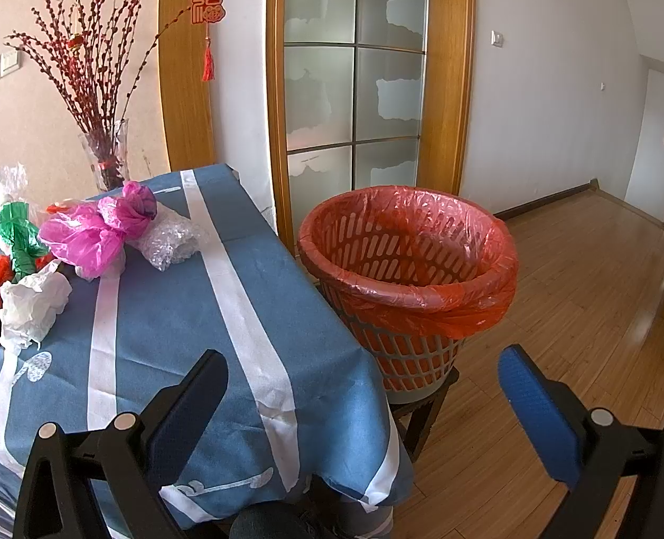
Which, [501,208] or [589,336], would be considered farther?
[501,208]

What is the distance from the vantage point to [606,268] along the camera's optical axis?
5.131 feet

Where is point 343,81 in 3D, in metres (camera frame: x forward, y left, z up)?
(1.359, -0.035, 0.885)

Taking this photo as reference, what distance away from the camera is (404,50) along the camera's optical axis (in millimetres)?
1390

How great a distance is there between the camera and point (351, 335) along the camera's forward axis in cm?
24.8

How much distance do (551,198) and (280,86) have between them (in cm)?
247.3

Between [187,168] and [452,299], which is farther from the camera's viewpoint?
[187,168]

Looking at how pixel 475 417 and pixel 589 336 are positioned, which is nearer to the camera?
pixel 475 417

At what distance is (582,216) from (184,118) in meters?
2.941

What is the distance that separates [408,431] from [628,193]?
5227 millimetres

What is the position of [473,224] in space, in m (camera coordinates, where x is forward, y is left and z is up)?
(0.456, -0.213, 0.068)

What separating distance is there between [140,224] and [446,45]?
5.429 ft

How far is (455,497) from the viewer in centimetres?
71.1

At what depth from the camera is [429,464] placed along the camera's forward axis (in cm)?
81.2

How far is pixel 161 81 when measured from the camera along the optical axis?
779 mm

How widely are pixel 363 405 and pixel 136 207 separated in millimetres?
306

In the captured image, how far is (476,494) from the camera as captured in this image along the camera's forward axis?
2.304 ft

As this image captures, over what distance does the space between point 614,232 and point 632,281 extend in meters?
0.799

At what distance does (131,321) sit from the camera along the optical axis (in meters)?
0.256

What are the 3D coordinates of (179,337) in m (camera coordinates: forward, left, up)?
(0.243, 0.125, -0.055)

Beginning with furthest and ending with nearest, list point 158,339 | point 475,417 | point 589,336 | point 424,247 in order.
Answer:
point 589,336 > point 475,417 > point 424,247 > point 158,339

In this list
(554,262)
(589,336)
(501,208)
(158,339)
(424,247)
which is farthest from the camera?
(501,208)

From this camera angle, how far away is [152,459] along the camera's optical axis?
0.059m
